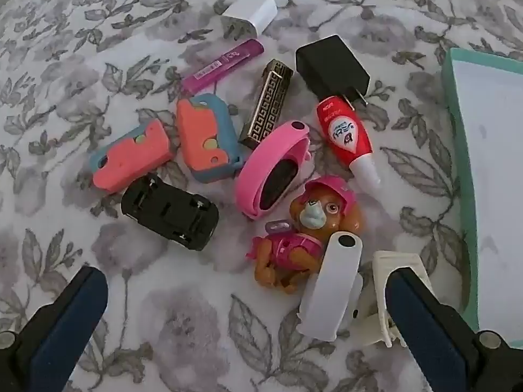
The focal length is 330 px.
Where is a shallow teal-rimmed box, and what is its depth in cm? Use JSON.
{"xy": [455, 55], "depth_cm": 23.0}
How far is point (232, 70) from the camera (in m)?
0.294
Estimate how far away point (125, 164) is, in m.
0.247
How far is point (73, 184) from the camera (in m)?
0.272
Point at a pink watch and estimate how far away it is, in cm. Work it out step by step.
Position in the image: (274, 164)
Opposite edges: (241, 210), (303, 123)
Size in the image = sqrt((303 - 241)^2 + (210 - 123)^2) = 107 px
True size: about 6.8 cm
Distance from the camera = focal length * true size / size in the image = 330 * 6.8 / 107 = 21.0 cm
